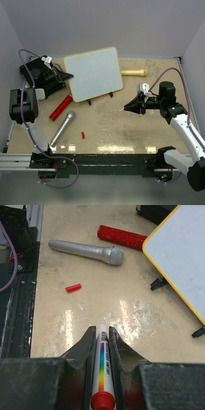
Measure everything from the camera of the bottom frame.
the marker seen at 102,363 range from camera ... 9.9 cm
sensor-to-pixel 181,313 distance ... 39.6 cm
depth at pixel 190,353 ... 35.1 cm
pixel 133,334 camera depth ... 37.9 cm
